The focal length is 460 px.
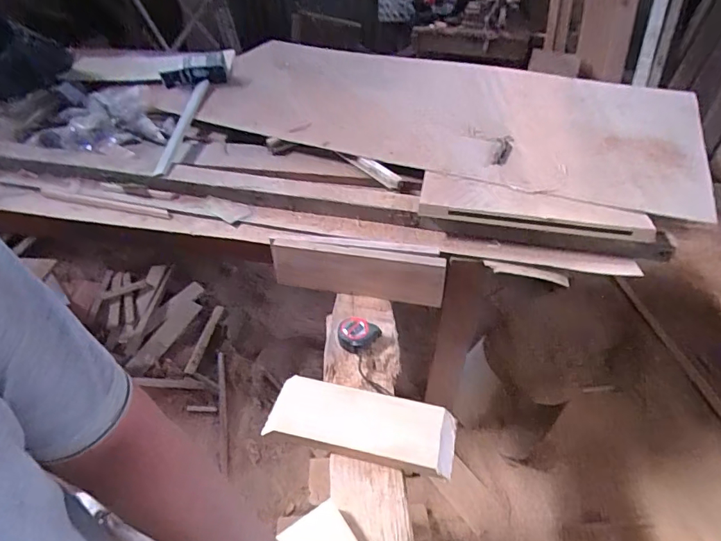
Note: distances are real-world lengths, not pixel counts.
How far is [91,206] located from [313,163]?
59.7 cm

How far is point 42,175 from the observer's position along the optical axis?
1.270 metres

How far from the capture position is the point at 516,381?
162.2 cm

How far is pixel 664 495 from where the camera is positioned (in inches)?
54.06

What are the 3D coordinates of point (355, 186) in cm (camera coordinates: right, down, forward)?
(-1.3, -22.1, 120.6)

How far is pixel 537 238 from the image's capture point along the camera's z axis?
1010 millimetres

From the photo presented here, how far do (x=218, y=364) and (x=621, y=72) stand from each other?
2481 mm

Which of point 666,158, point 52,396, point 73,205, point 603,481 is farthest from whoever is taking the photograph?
point 603,481

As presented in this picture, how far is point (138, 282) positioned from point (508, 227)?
1760mm

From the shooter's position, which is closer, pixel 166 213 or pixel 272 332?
pixel 166 213

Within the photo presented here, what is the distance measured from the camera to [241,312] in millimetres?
1974

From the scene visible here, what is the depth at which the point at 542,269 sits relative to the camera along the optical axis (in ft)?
3.212

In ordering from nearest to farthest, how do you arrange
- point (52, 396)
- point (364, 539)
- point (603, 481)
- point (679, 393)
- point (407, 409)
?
1. point (52, 396)
2. point (364, 539)
3. point (407, 409)
4. point (603, 481)
5. point (679, 393)

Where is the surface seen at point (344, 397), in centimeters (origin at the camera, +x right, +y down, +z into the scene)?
(-2.7, 21.9, 79.5)

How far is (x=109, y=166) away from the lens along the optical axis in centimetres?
126.0

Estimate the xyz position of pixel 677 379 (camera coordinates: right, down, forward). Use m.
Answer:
(1.165, 0.402, 1.692)

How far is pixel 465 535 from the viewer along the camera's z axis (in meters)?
1.315

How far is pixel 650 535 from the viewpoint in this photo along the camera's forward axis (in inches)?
50.42

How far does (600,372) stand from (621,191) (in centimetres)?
86.0

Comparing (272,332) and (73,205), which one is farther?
(272,332)

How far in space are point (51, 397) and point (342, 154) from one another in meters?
1.043

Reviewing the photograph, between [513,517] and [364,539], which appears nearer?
[364,539]

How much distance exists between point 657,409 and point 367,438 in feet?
4.444
